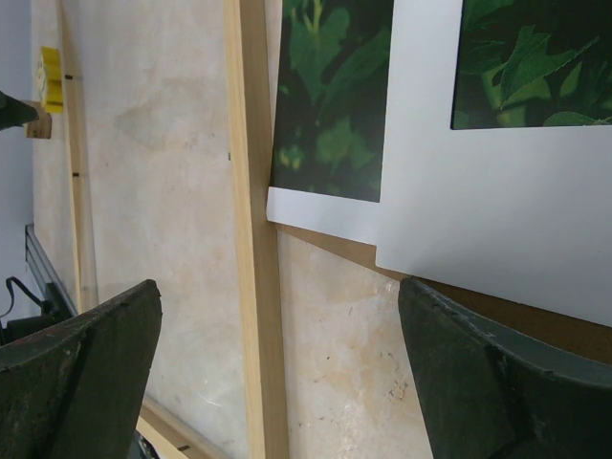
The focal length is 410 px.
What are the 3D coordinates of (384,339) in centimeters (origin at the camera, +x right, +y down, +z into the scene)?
(3.1, 4.3, 16.2)

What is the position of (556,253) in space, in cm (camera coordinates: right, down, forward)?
(6.9, 0.7, 11.6)

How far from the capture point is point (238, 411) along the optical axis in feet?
0.80

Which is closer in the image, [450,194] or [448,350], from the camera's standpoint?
[448,350]

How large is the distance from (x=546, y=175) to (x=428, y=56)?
0.06 m

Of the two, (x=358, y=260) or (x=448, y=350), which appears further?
(x=358, y=260)

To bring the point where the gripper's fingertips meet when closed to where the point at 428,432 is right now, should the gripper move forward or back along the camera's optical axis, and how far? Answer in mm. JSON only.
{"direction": "back", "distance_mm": 27}

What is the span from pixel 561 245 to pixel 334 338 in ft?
0.33

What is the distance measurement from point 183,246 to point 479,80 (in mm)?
215

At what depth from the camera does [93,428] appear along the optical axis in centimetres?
9.3

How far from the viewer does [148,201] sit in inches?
12.71

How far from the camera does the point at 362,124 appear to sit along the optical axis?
161 millimetres

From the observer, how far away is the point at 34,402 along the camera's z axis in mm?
72

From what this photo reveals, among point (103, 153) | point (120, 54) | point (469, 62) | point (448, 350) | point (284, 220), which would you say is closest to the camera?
point (448, 350)

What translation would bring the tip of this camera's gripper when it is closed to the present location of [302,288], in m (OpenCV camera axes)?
(0.007, 0.006, 0.046)

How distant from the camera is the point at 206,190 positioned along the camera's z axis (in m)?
0.26

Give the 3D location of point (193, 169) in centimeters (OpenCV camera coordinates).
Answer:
(-7.3, -3.9, 26.5)

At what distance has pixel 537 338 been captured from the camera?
0.395ft

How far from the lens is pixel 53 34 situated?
1.668 ft

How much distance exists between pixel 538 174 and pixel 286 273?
11.9 centimetres

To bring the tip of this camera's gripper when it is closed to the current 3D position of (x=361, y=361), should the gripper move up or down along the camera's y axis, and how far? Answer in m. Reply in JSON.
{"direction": "down", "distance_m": 0.034}

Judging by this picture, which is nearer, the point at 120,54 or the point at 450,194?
the point at 450,194

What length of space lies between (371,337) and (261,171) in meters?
0.09

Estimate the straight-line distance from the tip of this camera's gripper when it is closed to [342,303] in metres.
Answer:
0.04

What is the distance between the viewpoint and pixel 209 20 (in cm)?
24.0

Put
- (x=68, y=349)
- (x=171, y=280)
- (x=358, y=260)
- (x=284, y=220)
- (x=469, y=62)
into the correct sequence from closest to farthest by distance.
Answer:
(x=68, y=349) → (x=469, y=62) → (x=358, y=260) → (x=284, y=220) → (x=171, y=280)

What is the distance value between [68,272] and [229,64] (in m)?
0.44
